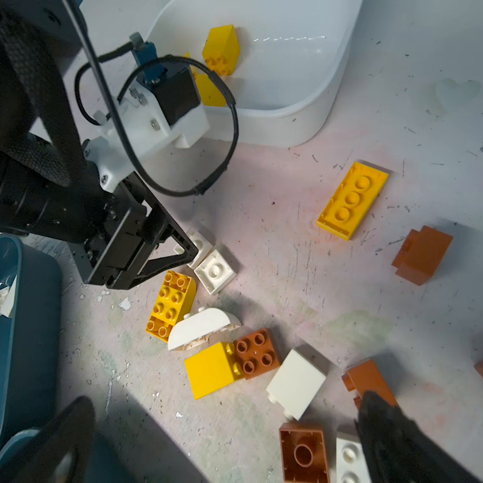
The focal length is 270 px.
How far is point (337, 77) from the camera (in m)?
0.248
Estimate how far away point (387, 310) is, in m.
0.222
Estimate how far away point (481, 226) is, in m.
0.214
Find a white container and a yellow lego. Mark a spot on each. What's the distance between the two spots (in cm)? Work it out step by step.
White container: pixel (293, 36), depth ≈ 32.7 cm
Yellow lego: pixel (355, 195), depth ≈ 24.5 cm
Offset across the image ≈ 19.8 cm
Depth offset = 32.7 − 24.5 = 8.2 cm
Distance = √(offset across the image² + depth offset²) = √(19.8² + 8.2²) = 21.4 cm
